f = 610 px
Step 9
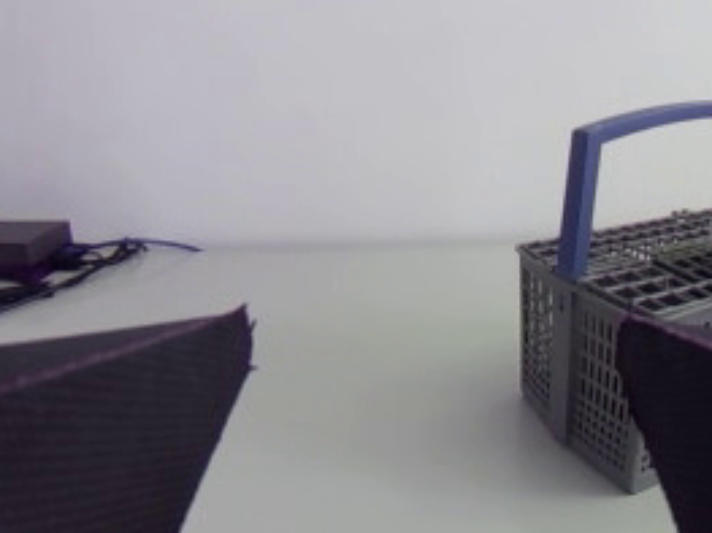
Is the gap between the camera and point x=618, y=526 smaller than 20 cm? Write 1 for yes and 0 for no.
0
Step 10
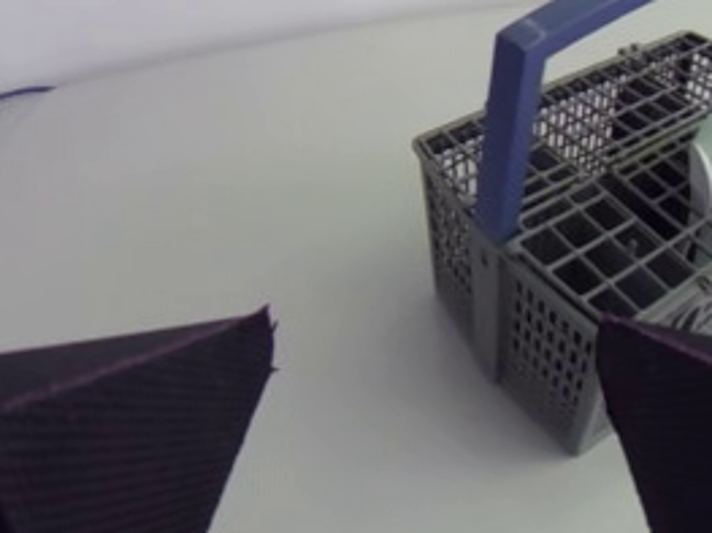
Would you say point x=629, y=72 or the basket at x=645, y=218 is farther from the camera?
Point x=629, y=72
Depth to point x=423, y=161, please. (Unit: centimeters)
About 29.7 cm
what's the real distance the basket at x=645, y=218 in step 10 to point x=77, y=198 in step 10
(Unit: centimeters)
About 45.6 cm
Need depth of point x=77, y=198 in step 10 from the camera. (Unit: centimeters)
About 50.4 cm
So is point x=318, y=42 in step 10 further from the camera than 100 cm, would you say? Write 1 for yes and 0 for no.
0
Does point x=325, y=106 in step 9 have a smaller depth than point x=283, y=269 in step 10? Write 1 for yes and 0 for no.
0
